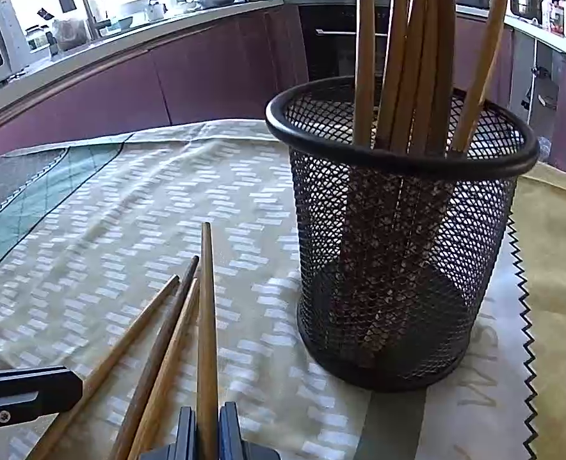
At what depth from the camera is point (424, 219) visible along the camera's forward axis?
3.92 inches

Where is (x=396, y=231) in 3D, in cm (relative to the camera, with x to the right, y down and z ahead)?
(3.1, -0.1, 10.4)

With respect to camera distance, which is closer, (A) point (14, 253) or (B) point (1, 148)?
(A) point (14, 253)

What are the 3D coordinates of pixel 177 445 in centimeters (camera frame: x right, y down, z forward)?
(-2.5, 5.4, 8.6)

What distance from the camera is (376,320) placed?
12.8 centimetres

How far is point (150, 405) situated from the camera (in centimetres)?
13.7

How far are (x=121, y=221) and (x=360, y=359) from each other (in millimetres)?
192

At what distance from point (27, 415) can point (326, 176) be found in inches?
5.03

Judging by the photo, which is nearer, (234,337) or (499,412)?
(499,412)

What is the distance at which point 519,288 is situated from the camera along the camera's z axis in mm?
181

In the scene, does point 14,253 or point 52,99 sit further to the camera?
point 52,99

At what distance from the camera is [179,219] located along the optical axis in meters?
0.253

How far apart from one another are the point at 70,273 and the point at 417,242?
204 millimetres

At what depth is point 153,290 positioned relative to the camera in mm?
198

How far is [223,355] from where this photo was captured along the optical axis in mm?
161

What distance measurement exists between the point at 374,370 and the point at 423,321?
0.100ft

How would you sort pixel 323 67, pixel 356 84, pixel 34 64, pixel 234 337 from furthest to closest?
1. pixel 323 67
2. pixel 34 64
3. pixel 234 337
4. pixel 356 84

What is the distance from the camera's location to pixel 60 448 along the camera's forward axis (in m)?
0.122

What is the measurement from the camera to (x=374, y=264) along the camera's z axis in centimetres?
11.5

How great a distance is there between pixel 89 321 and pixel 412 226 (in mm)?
165

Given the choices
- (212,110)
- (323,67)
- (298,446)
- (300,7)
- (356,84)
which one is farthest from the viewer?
(323,67)

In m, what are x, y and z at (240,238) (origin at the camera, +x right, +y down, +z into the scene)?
(-0.025, 0.005, 0.229)

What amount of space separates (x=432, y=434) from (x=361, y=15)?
164 mm
